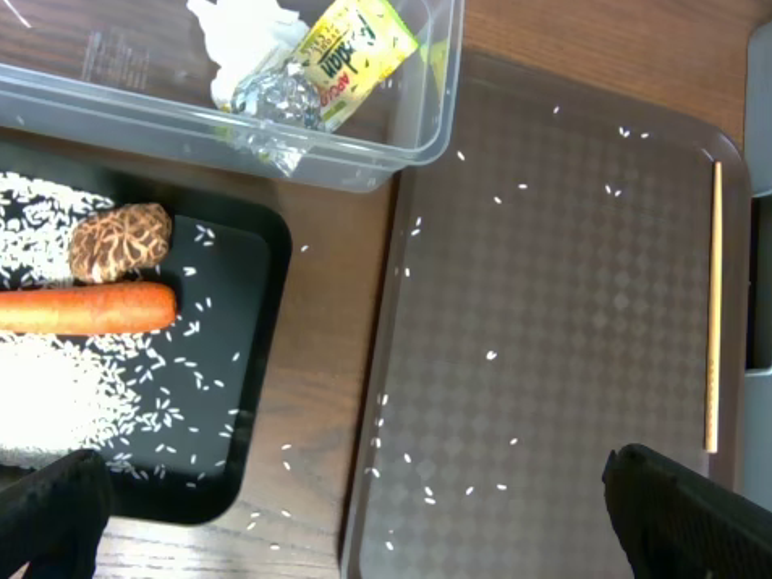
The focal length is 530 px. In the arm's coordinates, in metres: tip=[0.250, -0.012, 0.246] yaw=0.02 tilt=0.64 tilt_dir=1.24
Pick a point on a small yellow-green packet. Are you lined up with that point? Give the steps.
Small yellow-green packet: at (358, 44)
Spot straight below the gripper: (262, 393)
Offset right in the image ≈ 0.050 m
Offset up in the image ≈ 0.220 m
Image right, in the arm's axes = (cos(yaw), sin(yaw)) = (cos(0.02), sin(0.02)) = (1.000, 0.020)
Image up, in the arm's axes = (-sin(yaw), cos(yaw)) = (-0.020, 1.000)
Move = offset right × image right + offset up × image up = 0.050 × (1.000, 0.020) + 0.220 × (-0.020, 1.000) = (0.046, 0.221) m
Goal = tip + move = (0.250, -0.012) + (0.046, 0.221) = (0.296, 0.209) m
Distance to move = √(0.046² + 0.221²) = 0.226 m
Lined up (within 0.02 m)? 0.226 ≥ 0.02, so no
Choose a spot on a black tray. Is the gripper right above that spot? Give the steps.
Black tray: at (243, 266)
Spot straight below the gripper: (262, 393)
Offset right in the image ≈ -0.014 m
Offset up in the image ≈ 0.080 m
Image right, in the arm's axes = (cos(yaw), sin(yaw)) = (cos(0.02), sin(0.02)) = (1.000, 0.020)
Image up, in the arm's axes = (-sin(yaw), cos(yaw)) = (-0.020, 1.000)
Move = offset right × image right + offset up × image up = -0.014 × (1.000, 0.020) + 0.080 × (-0.020, 1.000) = (-0.016, 0.080) m
Goal = tip + move = (0.250, -0.012) + (-0.016, 0.080) = (0.234, 0.068) m
Distance to move = √((-0.016)² + 0.080²) = 0.082 m
Lined up (within 0.02 m)? 0.082 ≥ 0.02, so no
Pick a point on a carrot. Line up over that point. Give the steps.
Carrot: at (114, 309)
Spot straight below the gripper: (262, 393)
Offset right in the image ≈ -0.087 m
Offset up in the image ≈ 0.048 m
Image right, in the arm's axes = (cos(yaw), sin(yaw)) = (cos(0.02), sin(0.02)) = (1.000, 0.020)
Image up, in the arm's axes = (-sin(yaw), cos(yaw)) = (-0.020, 1.000)
Move = offset right × image right + offset up × image up = -0.087 × (1.000, 0.020) + 0.048 × (-0.020, 1.000) = (-0.088, 0.046) m
Goal = tip + move = (0.250, -0.012) + (-0.088, 0.046) = (0.162, 0.034) m
Distance to move = √((-0.088)² + 0.046²) = 0.099 m
Already lined up (within 0.02 m)? 0.099 ≥ 0.02, so no
